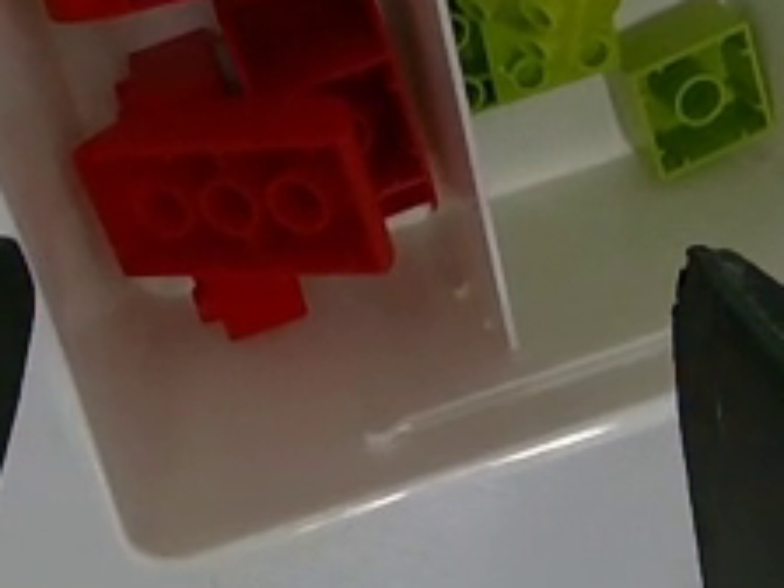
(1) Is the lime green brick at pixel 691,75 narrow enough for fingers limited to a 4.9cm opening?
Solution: yes
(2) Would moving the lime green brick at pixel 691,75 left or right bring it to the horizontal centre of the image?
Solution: left
